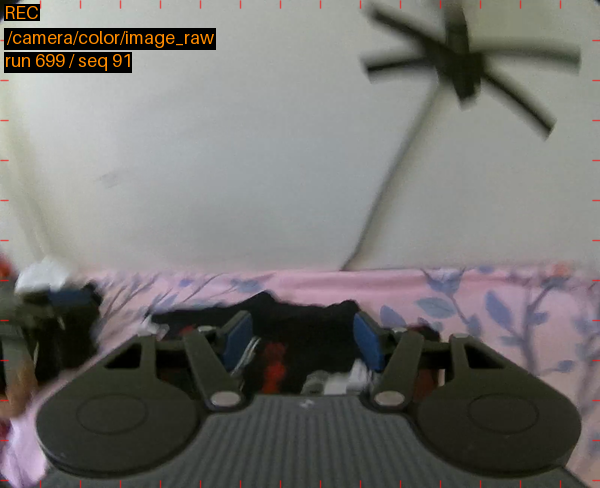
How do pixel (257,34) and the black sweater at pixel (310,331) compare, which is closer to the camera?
pixel (257,34)
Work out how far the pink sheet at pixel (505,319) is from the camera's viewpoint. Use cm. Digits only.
22.3
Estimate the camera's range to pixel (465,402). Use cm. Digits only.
5.0
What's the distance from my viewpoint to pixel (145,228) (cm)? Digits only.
40.1
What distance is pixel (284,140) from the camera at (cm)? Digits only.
26.0
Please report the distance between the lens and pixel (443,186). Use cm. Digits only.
23.7
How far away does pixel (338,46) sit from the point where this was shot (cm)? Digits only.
19.4
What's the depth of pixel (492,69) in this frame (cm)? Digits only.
16.0
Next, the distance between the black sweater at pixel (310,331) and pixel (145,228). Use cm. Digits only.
31.6
